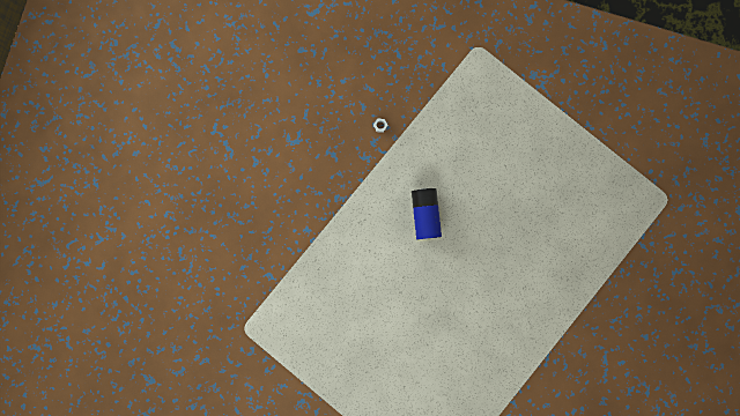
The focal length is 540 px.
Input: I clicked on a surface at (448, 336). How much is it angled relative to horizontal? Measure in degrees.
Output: 0°
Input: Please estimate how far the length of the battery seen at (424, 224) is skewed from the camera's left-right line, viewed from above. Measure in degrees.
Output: 84°
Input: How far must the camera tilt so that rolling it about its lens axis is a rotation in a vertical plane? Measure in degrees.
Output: 87°
